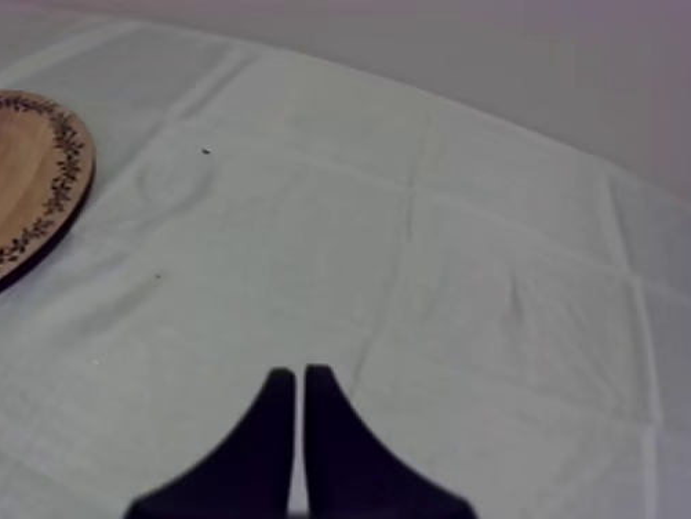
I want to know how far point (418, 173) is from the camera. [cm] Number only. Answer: 46.7
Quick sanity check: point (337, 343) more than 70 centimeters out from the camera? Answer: No
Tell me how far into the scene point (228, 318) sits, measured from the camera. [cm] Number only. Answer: 31.4
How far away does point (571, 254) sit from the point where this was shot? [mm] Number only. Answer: 443
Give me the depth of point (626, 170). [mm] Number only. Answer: 592
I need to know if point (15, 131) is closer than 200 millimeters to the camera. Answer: No
